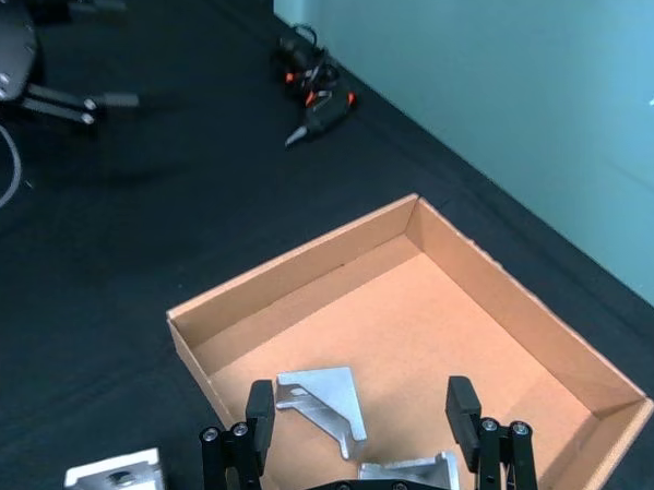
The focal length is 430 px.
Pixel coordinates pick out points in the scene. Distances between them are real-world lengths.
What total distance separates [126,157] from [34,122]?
11.6cm

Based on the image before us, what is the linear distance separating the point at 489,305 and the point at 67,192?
32.8cm

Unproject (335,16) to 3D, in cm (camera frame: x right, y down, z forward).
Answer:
(1.9, -48.4, 91.0)

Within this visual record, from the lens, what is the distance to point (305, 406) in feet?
0.809

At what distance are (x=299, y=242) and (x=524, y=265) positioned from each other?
189 mm

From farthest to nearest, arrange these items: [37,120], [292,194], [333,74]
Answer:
[333,74]
[292,194]
[37,120]

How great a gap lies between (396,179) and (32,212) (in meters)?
0.297

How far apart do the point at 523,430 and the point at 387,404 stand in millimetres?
134

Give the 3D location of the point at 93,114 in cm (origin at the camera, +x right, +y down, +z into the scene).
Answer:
(-13.6, -7.6, 24.9)

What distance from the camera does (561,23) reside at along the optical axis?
569mm

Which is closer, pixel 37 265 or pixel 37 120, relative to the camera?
pixel 37 120

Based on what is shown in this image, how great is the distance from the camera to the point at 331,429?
0.241 meters

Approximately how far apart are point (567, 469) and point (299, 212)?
0.251 metres

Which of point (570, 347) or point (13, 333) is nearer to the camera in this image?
point (13, 333)

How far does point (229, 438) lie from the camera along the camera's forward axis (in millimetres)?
135

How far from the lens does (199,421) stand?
234 mm

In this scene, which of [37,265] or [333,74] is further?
[333,74]

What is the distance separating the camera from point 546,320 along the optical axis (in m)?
0.281

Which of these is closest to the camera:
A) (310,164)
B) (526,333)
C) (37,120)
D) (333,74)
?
(37,120)

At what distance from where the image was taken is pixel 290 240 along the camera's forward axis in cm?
33.4

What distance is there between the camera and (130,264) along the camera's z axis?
0.294 meters

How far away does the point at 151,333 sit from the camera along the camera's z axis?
0.264 m

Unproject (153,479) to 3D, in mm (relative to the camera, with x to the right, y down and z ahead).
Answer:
(-83, 112, 203)
